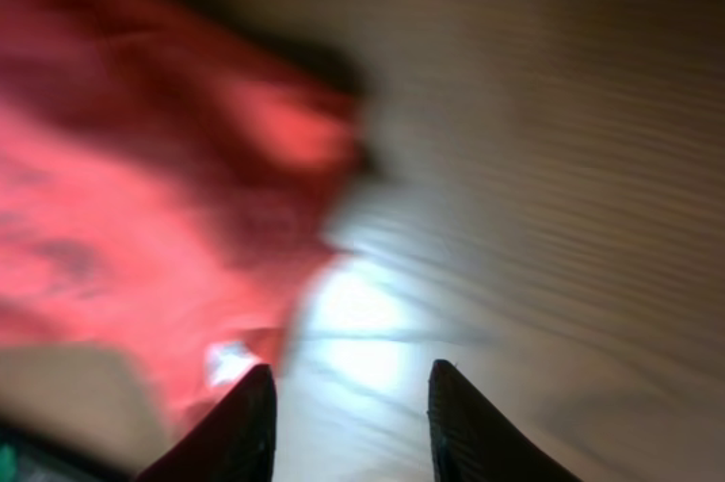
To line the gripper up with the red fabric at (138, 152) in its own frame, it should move 3.6 inches to the left and 1.0 inches up.
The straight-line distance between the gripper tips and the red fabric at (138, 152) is 5.9 inches.
